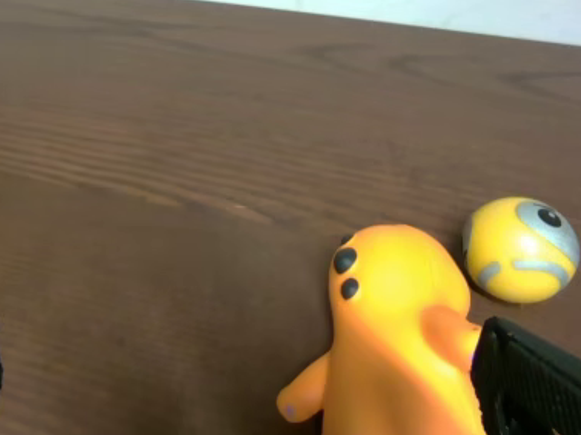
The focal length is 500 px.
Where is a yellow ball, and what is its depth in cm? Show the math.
Pixel: (521, 243)
Edge pixels: (521, 197), (521, 302)
Size in the image = 302 - 197 = 105 px
True size ~ 5.6 cm
Depth = focal length * true size / size in the image = 500 * 5.6 / 105 = 26.7 cm
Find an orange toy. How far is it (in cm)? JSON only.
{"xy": [388, 383], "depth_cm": 18.8}
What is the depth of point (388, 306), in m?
0.21
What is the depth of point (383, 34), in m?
0.56
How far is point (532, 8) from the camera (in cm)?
53.5
